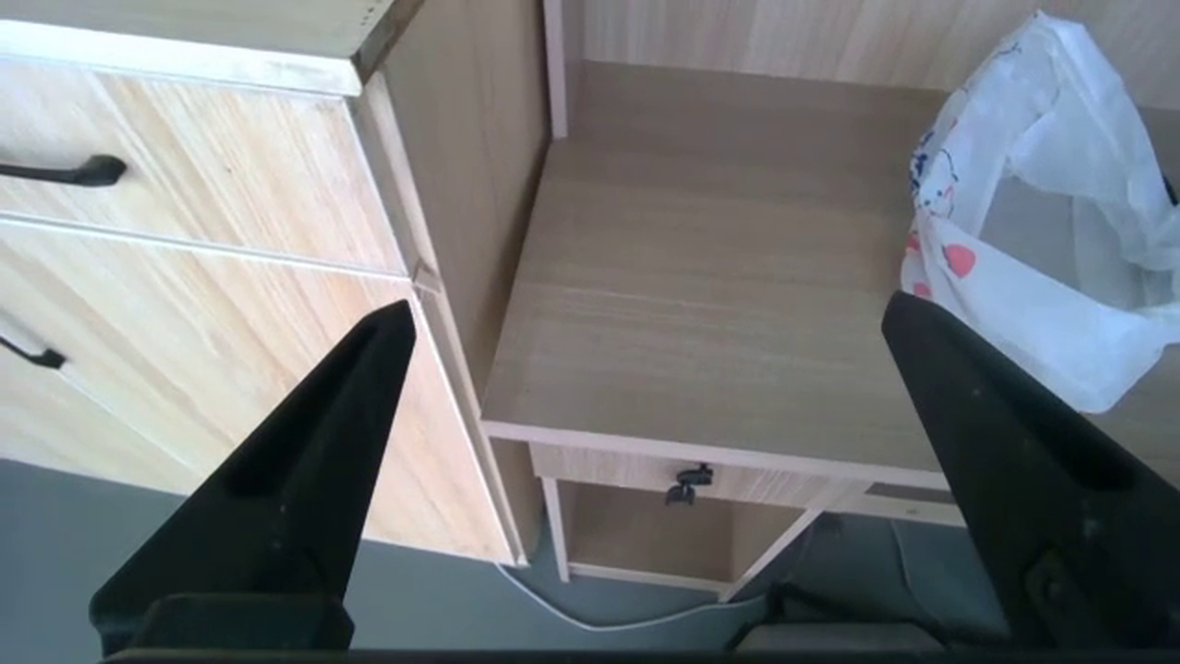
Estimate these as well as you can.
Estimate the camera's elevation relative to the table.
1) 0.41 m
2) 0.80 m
1)
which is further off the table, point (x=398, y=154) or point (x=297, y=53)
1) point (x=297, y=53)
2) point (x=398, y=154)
1)
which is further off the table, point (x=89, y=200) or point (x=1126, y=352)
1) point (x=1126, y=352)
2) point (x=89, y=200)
2)
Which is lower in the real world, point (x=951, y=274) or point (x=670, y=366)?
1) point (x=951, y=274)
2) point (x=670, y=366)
2)
